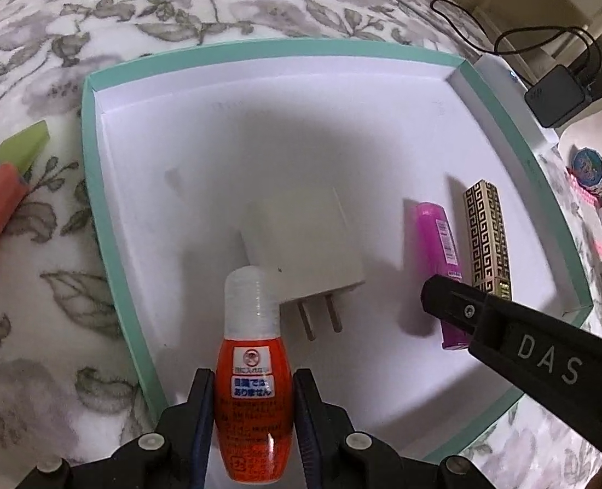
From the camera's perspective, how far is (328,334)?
145 millimetres

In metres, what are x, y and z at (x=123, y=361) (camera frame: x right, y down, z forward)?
(-0.072, 0.047, 0.117)

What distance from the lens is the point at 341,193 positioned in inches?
6.84

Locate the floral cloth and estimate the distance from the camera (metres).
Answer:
(33, 60), 0.155 metres

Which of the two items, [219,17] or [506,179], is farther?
[506,179]

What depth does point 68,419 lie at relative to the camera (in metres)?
0.100

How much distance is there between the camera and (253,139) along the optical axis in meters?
0.170

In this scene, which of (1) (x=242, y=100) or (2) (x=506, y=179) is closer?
(1) (x=242, y=100)

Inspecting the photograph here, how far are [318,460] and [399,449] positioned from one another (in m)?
0.093

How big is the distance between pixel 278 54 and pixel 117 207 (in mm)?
127

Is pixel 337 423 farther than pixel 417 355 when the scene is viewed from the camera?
No

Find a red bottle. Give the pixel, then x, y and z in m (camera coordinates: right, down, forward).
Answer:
[252, 411], at (-0.014, 0.051, 0.093)

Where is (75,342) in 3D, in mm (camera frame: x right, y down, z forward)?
(-94, 39, 113)

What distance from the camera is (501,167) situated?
0.238 m

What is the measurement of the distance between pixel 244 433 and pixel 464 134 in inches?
9.94

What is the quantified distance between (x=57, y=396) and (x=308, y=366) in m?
0.111

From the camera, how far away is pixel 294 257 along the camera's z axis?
12.4 centimetres

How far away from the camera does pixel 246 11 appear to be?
0.220 meters

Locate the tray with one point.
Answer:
[120, 257]

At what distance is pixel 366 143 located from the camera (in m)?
0.193
